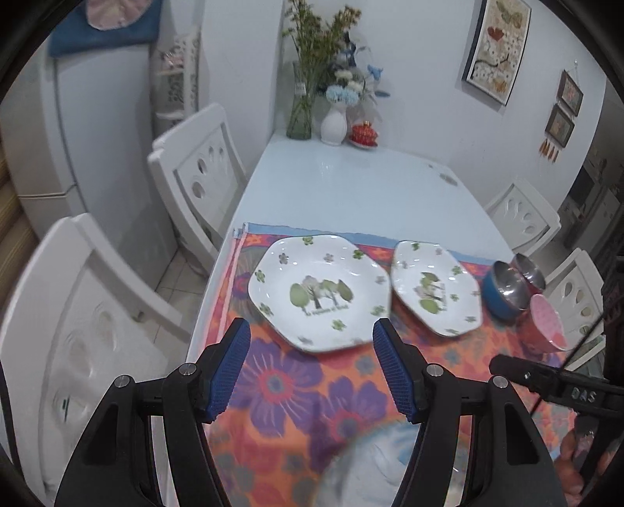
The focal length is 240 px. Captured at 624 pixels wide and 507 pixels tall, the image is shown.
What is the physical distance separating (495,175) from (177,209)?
132.8 centimetres

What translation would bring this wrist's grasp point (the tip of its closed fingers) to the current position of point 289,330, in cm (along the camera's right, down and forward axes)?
(-2.4, 4.7, 14.3)

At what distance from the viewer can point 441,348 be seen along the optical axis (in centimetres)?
30.1

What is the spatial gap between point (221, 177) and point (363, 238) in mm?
384

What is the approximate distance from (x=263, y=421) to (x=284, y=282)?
0.19 metres

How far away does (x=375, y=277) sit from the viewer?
34.3 cm

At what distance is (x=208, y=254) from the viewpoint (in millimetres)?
449

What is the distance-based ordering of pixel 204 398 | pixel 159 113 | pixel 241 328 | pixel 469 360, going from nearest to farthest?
1. pixel 204 398
2. pixel 241 328
3. pixel 469 360
4. pixel 159 113

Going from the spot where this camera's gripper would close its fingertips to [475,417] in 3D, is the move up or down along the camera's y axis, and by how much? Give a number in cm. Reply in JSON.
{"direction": "down", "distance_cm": 2.0}

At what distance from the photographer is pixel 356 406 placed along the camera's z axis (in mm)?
237

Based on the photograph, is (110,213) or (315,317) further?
(110,213)

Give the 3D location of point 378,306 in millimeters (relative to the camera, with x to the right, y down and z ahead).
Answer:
(94, 62, 311)

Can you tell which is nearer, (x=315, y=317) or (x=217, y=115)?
(x=315, y=317)

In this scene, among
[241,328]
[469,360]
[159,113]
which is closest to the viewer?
[241,328]

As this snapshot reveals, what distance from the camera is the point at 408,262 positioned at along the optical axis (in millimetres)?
393

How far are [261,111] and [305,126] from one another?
0.605 feet

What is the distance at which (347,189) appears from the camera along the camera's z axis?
56.9cm

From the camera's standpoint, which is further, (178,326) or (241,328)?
(178,326)

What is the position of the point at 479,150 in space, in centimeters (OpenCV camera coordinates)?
(78.7, -51.0, 81.9)

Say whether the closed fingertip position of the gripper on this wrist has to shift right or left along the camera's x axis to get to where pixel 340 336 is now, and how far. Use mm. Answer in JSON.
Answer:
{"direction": "right", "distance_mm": 38}

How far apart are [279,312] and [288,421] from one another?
137mm

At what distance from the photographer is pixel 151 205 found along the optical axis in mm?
933

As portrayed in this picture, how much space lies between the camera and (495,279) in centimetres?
33.2

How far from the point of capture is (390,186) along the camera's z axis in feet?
2.06

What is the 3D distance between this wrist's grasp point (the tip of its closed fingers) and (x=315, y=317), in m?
0.18

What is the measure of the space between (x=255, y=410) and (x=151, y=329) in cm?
103.2

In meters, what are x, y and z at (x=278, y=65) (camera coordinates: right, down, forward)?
(-0.101, -0.631, 0.581)
